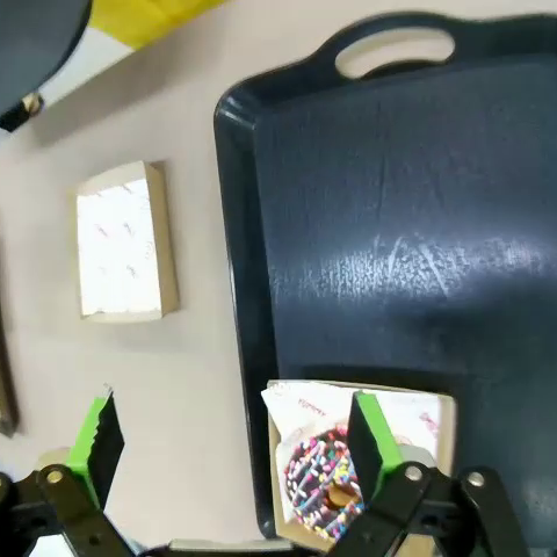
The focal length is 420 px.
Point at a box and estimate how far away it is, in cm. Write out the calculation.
Location: (127, 281)
Edges: (115, 168), (130, 321)
Span in pixels = √((130 - 115)² + (321 - 168)²) = 154 px
True span ≈ 15.0 cm
Depth = focal length · true span / span in pixels = 420 · 15.0 / 154 = 40.9 cm
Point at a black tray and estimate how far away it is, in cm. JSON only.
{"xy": [407, 203], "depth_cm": 25.6}
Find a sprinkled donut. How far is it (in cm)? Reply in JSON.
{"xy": [323, 490], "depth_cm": 27.1}
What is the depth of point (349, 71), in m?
0.262
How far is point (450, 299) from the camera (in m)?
0.246
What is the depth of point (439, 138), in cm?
23.8
